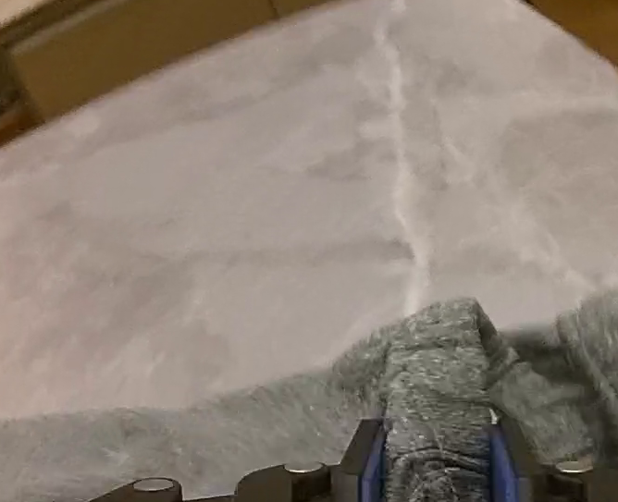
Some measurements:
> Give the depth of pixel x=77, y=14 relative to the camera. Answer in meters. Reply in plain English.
From the lens, pixel x=77, y=14 is about 1.389 metres away.
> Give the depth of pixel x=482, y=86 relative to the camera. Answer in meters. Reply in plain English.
From the lens, pixel x=482, y=86 is about 0.409 metres away.
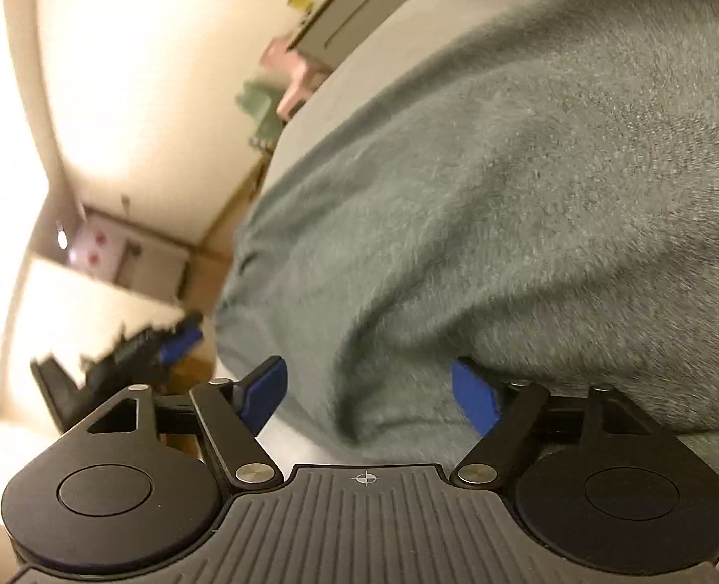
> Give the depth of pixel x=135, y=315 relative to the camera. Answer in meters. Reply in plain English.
From the lens, pixel x=135, y=315 is about 4.088 metres away.
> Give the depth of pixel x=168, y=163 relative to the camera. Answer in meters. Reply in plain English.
From the lens, pixel x=168, y=163 is about 3.167 metres away.
